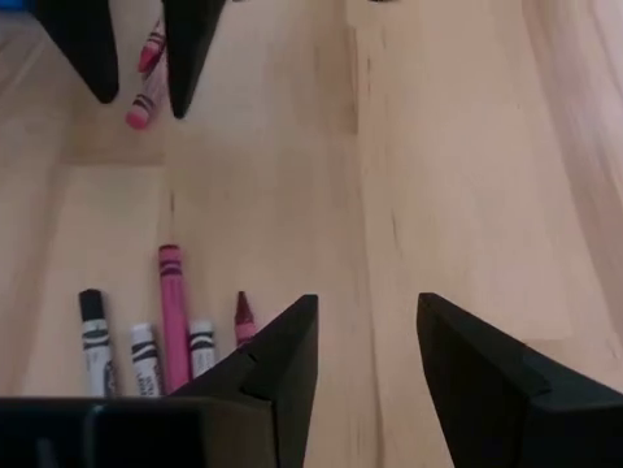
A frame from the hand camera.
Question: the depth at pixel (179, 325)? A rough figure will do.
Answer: It's 17 cm away.

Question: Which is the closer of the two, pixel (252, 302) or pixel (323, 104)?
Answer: Pixel (252, 302) is nearer.

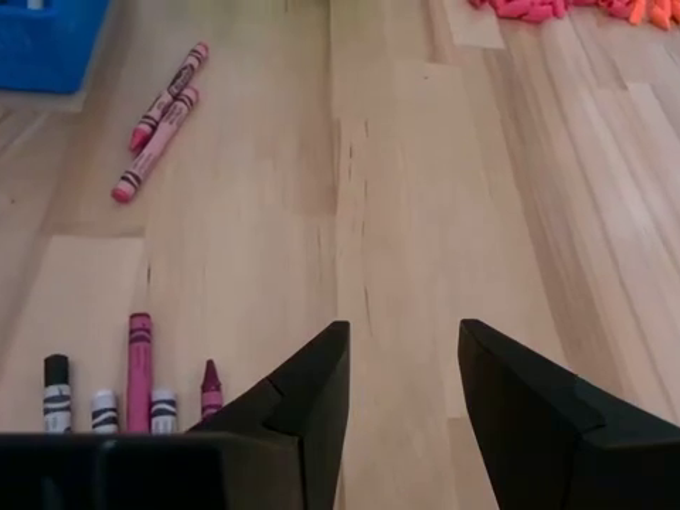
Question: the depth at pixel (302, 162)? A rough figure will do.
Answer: It's 26 cm away.

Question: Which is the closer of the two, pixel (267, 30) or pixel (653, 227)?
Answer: Pixel (653, 227) is nearer.

